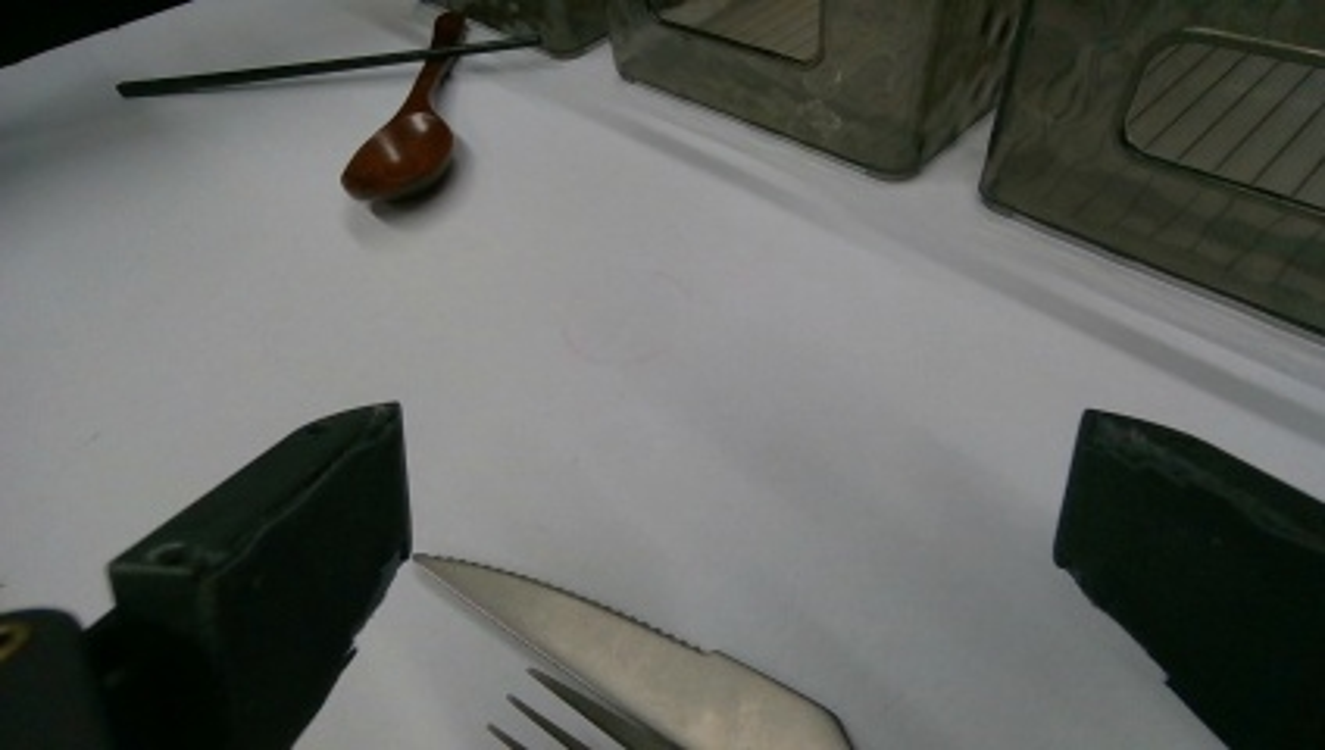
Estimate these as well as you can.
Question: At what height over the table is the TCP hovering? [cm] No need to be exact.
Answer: The tips are 5 centimetres up.

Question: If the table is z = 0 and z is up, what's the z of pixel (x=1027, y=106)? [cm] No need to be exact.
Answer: Its height is 3 centimetres.

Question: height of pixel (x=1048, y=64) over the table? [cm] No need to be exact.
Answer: Its height is 5 centimetres.

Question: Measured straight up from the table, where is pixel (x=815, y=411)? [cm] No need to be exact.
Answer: Its height is 0 centimetres.

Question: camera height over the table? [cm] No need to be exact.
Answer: The camera is at 14 centimetres.

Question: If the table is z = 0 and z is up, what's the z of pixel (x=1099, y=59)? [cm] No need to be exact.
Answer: It's 5 centimetres up.

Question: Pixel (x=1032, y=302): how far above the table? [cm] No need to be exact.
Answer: Its height is 0 centimetres.

